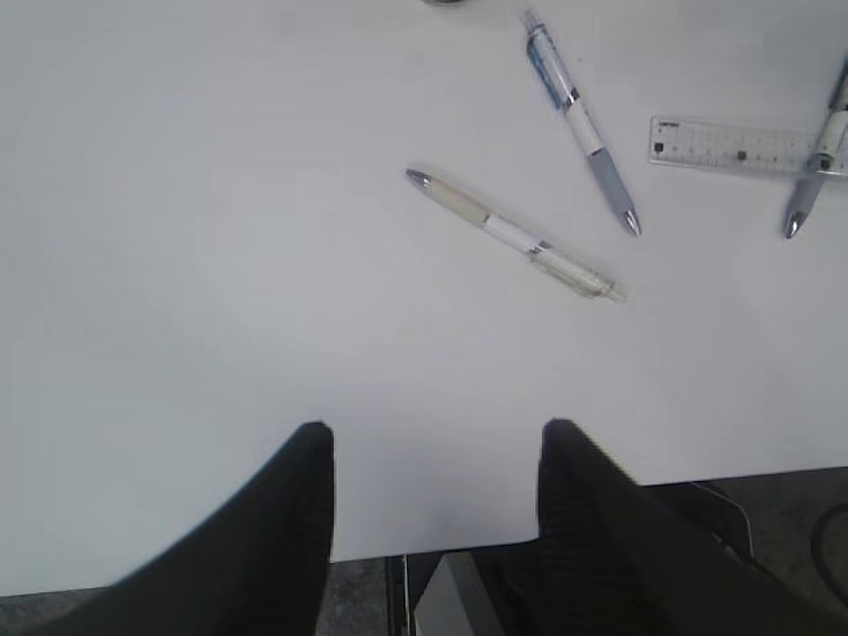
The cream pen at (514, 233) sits twenty-seven centimetres from the gripper's fingertips.
